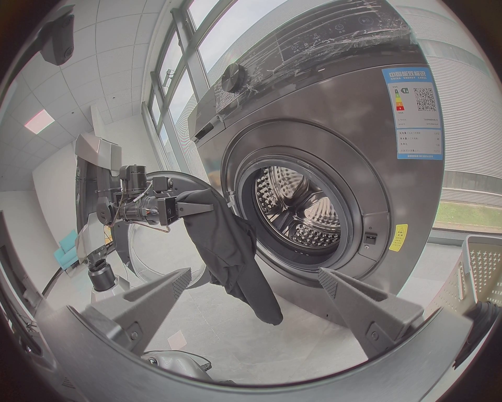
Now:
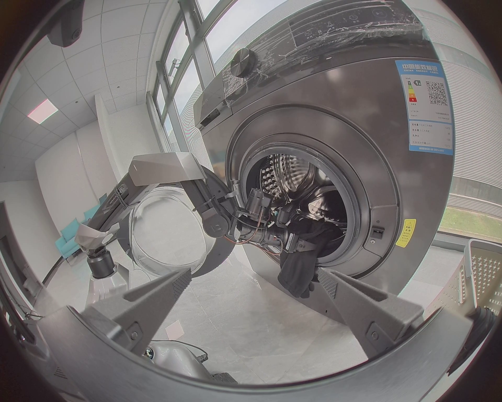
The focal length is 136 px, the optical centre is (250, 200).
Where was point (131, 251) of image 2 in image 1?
[131, 264]
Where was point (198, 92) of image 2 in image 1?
[193, 103]
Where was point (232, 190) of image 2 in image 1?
[229, 201]
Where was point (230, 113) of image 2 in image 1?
[224, 127]
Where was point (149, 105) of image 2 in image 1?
[145, 115]
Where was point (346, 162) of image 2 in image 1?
[336, 173]
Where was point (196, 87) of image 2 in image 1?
[190, 97]
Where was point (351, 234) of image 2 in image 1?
[345, 240]
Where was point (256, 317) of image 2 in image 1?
[258, 324]
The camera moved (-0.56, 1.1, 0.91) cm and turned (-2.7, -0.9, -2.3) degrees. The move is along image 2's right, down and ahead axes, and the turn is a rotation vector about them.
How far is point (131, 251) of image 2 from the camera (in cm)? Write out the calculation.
Match in image 1: (131, 264)
Lens distortion: too large to triangulate
Estimated depth ≈ 31.0 cm
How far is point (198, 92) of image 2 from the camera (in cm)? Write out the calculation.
Match in image 1: (193, 103)
Lens distortion: too large to triangulate
Estimated depth ≈ 129.1 cm
